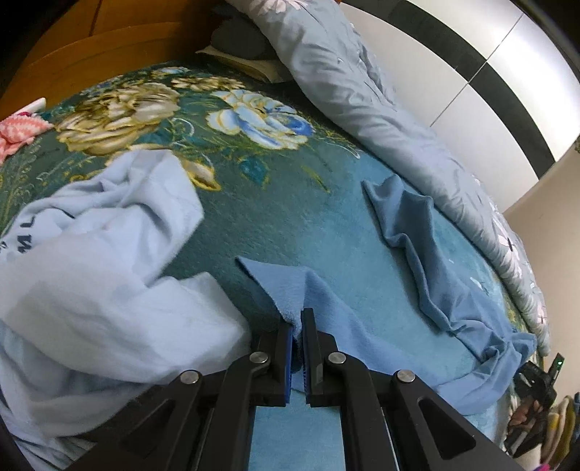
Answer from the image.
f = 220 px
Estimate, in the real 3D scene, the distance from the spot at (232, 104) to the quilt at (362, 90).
0.268 meters

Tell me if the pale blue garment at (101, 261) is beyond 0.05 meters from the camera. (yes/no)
yes

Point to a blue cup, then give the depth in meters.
I don't see a blue cup.

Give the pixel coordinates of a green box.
The camera can't see the green box from here.

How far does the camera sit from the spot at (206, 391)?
0.061 meters

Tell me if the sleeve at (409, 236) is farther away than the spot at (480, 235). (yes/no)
no

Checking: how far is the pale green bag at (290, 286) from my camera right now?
There isn't a pale green bag in this view.

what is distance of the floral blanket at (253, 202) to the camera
0.211 meters

